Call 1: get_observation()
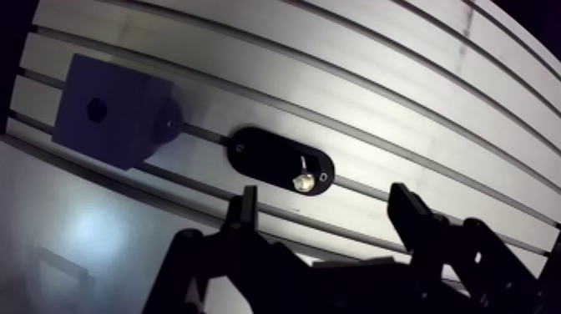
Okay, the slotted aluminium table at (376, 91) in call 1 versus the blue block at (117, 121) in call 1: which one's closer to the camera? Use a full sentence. Looking at the slotted aluminium table at (376, 91) in call 1 and the blue block at (117, 121) in call 1, what sits nearer the lens is the blue block.
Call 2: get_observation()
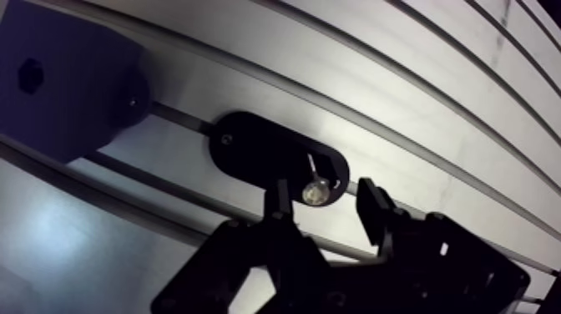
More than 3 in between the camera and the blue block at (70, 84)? Yes
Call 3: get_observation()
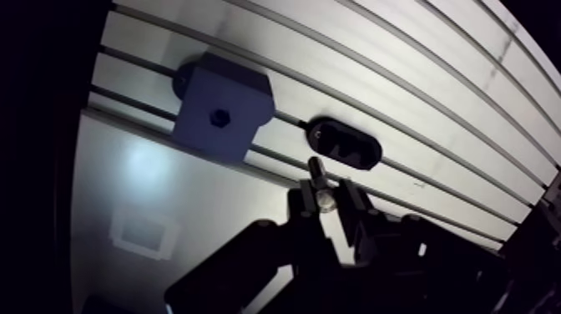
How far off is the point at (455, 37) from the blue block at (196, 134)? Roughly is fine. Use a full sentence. A straight line from the blue block at (196, 134) to the point at (455, 37) would be 13 in long.
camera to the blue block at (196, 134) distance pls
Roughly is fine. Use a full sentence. The distance from the camera to the blue block at (196, 134) is 12 in.
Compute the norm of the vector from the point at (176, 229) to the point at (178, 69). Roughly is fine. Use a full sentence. Going straight from the point at (176, 229) to the point at (178, 69) covers 9 in.
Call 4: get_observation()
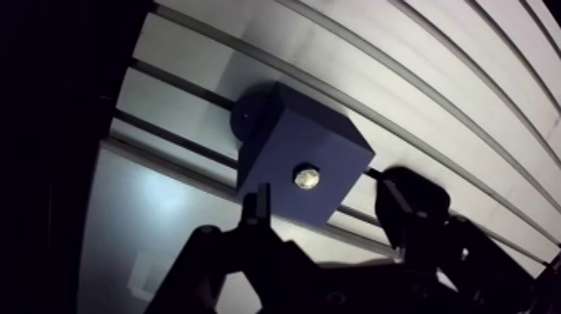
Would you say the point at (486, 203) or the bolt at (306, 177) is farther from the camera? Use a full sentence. Of the point at (486, 203) and the bolt at (306, 177), the one sitting further away is the point at (486, 203).
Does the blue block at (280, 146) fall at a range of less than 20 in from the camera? Yes
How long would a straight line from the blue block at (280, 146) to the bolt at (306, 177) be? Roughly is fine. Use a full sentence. Going straight from the blue block at (280, 146) to the bolt at (306, 177) covers 1 in.
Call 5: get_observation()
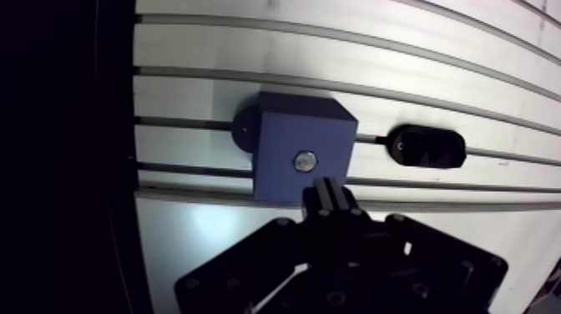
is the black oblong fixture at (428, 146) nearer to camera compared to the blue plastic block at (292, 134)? No
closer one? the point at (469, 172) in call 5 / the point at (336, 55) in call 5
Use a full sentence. Measured from the camera, the closer of the point at (469, 172) in call 5 and the point at (336, 55) in call 5 is the point at (336, 55) in call 5.
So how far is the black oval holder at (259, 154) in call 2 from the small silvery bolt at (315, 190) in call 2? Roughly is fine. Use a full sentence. The distance of the black oval holder at (259, 154) in call 2 from the small silvery bolt at (315, 190) in call 2 is about 2 in.
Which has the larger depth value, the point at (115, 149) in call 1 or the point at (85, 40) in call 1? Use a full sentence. Between the point at (115, 149) in call 1 and the point at (85, 40) in call 1, the greater distance from the camera belongs to the point at (85, 40) in call 1.
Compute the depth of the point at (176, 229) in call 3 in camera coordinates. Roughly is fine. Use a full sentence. In camera coordinates, the point at (176, 229) in call 3 has a depth of 17 in.
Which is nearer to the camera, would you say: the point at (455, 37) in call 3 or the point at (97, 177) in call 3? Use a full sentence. Depth-wise, of the point at (455, 37) in call 3 and the point at (97, 177) in call 3, the nearer is the point at (455, 37) in call 3.
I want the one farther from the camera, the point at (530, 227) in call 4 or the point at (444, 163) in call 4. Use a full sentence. Measured from the camera, the farther of the point at (530, 227) in call 4 and the point at (444, 163) in call 4 is the point at (530, 227) in call 4.
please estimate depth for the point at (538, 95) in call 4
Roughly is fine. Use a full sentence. The camera sees the point at (538, 95) in call 4 at a depth of 11 in.
